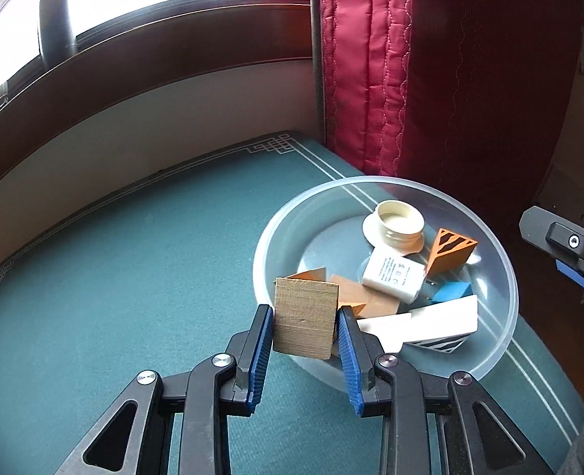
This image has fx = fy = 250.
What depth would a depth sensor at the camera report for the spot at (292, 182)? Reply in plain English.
Looks like 13.2 in.
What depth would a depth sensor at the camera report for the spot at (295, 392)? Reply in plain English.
Looks like 5.9 in.
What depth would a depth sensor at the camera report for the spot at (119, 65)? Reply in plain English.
Looks like 9.9 in.
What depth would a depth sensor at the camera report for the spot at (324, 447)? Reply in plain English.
Looks like 4.7 in.
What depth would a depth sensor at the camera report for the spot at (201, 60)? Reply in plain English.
Looks like 12.4 in.
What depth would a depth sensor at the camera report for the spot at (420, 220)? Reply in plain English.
Looks like 8.9 in.
